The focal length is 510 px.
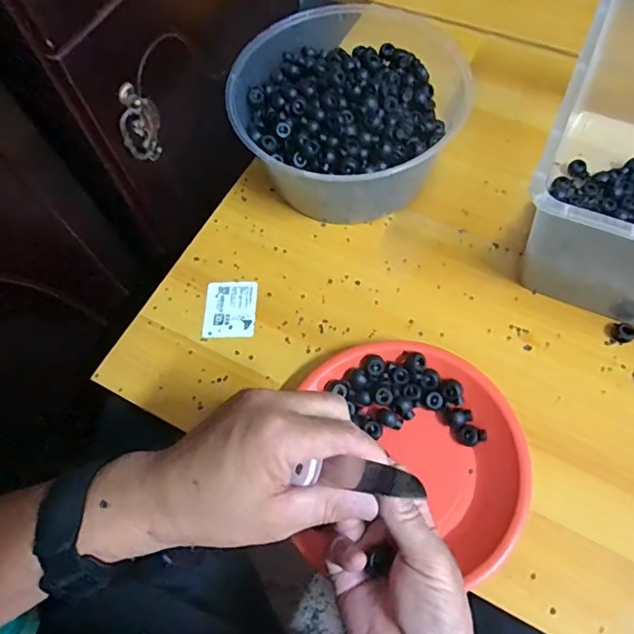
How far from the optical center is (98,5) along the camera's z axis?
421mm

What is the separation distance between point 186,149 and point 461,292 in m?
0.38

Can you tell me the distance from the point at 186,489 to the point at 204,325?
236 millimetres

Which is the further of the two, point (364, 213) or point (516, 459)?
point (364, 213)

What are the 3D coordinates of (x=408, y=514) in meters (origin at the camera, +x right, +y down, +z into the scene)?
(0.055, 0.119, 0.304)

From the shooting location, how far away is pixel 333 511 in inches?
11.35

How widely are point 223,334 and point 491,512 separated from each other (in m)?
0.28

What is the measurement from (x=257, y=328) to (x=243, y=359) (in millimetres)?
33

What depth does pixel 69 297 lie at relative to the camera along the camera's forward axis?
0.59m

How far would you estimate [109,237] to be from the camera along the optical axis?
0.61 metres

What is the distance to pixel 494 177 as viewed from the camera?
0.54 meters

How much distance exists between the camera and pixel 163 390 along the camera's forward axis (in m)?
0.47

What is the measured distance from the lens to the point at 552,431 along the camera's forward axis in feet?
1.38

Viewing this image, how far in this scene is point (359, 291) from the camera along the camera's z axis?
49.3cm

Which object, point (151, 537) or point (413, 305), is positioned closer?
point (151, 537)

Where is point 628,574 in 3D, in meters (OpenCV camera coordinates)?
(0.232, 0.192, 0.374)

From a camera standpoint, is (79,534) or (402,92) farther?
(402,92)

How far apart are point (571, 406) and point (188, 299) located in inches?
14.36

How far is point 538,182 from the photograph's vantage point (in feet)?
1.18

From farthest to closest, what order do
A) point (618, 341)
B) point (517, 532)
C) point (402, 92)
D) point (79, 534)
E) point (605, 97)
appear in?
point (605, 97) > point (402, 92) > point (618, 341) > point (517, 532) > point (79, 534)

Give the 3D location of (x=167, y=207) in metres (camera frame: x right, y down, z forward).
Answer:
(-0.188, -0.138, 0.643)

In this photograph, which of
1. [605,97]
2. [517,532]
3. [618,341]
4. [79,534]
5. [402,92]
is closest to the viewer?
[79,534]

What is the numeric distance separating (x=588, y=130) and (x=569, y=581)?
44.7cm
